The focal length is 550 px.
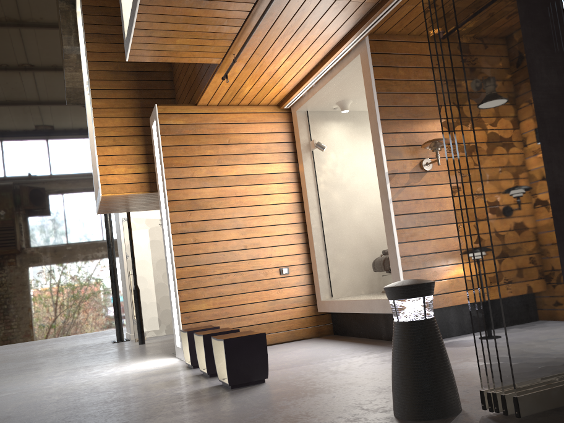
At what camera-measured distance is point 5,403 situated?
4880 millimetres

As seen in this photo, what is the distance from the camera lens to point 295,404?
3364 mm

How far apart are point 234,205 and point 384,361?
3.03m

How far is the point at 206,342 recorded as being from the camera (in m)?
4.83

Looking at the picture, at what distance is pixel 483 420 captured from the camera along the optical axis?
2535mm

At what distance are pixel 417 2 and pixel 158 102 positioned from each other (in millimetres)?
4227

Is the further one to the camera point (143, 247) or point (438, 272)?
point (143, 247)

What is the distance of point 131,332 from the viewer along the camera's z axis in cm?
1067

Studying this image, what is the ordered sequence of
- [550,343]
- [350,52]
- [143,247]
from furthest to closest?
1. [143,247]
2. [350,52]
3. [550,343]

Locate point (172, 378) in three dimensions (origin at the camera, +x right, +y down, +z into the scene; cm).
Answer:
(-103, 157, 507)

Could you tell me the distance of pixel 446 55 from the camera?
277 cm

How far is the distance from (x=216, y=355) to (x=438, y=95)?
2778mm

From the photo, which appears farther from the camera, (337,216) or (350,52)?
(337,216)

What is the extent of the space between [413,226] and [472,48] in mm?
2786

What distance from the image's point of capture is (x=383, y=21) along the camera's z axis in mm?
5236

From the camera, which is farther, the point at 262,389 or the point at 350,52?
the point at 350,52

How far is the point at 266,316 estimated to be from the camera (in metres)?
6.73

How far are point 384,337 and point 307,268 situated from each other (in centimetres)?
156

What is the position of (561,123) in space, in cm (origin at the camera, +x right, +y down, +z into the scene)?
(142, -44, 279)

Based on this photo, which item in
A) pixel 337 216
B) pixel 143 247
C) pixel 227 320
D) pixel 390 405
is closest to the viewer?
pixel 390 405

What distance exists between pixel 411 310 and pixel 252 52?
3586 millimetres

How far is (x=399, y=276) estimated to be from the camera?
5.14m

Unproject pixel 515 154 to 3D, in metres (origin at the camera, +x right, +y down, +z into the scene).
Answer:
(1.13, -0.28, 2.65)
